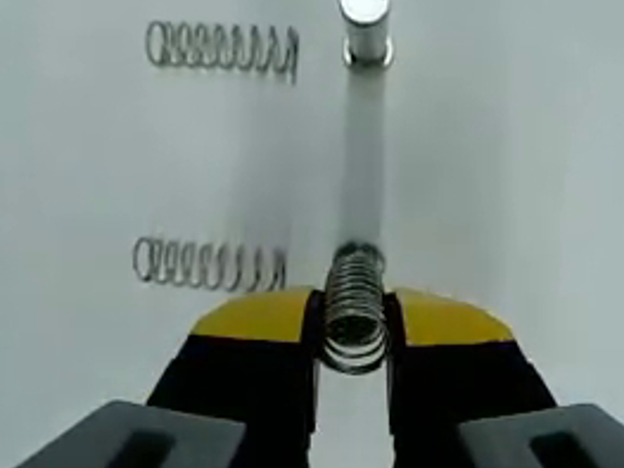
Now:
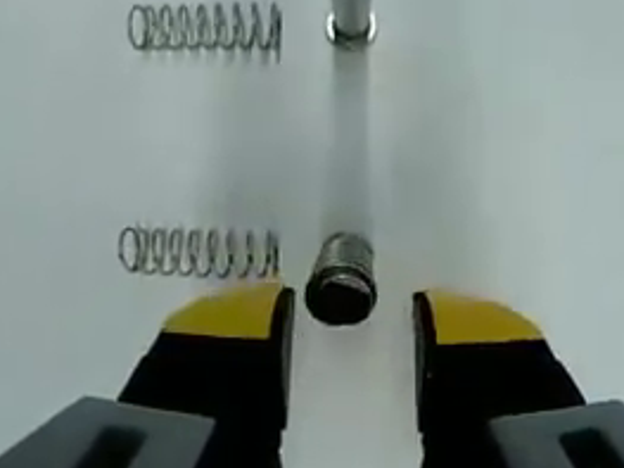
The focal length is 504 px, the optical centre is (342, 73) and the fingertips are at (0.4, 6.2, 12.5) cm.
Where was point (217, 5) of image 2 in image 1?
[234, 26]
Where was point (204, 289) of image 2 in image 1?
[215, 299]
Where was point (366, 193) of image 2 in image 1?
[380, 211]
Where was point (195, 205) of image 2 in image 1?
[210, 217]
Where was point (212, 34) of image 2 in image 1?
[229, 54]
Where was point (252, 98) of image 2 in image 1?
[268, 116]
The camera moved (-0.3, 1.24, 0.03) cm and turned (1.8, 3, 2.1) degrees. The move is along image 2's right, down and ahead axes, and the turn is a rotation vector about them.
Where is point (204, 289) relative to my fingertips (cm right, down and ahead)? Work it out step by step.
Match in image 1: (215, 299)
Lens distortion: too large to triangulate
Estimated depth ~ 15.2 cm
Right of the camera ~ -4.6 cm
Down from the camera ~ 7.1 cm
Offset = (right, down, depth) - fingertips = (-4.6, 7.1, 15.2) - (0.4, 6.2, 12.5) = (-5.0, 0.9, 2.7) cm
Would closing now pinch that exact spot? no
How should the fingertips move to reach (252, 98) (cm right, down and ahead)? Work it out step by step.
Match in image 1: (268, 116)
Lens distortion: small
Without the rotation = (268, 116) rotated by (-1.8, -3, -2.1) degrees = (242, 136)
Parallax in y = 136 - 98 = 38 px
Pixels from centre = 136 - 73 = 63 px
Depth = (focal length * move down - pixels from centre * move ahead) / parallax = (504 * 1.24 - 63 * 0.03) / 38 = (624.96 - 1.89) / 38 = 623.07 / 38 = 16.4 cm
Right of the camera = (x - centre x) * depth / focal length = (252 - 342) * 16.4 / 504 = -2.9 cm
Down from the camera = (y - centre y) * depth / focal length = (98 - 73) * 16.4 / 504 = 0.8 cm
Offset = (right, down, depth) - fingertips = (-2.9, 0.8, 16.4) - (0.4, 6.2, 12.5) = (-3.3, -5.4, 3.9) cm
Would closing now pinch that exact spot? no
